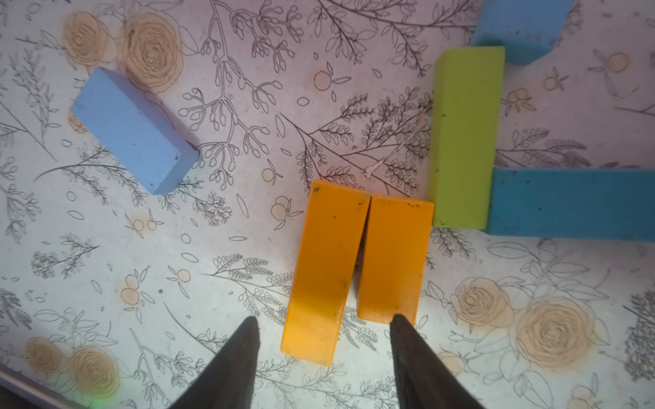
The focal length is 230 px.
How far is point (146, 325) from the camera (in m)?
0.151
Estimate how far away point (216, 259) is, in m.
0.140
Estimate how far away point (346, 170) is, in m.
0.124
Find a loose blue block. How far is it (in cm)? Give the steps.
Position in the image: (130, 130)
Edges: (111, 152), (156, 108)
Apparent span = sqrt((156 - 111)**2 + (152 - 108)**2) = 63 px
Real span ~ 3.2 cm
Depth = focal length * real span / apparent span = 230 * 3.2 / 63 = 11.7 cm
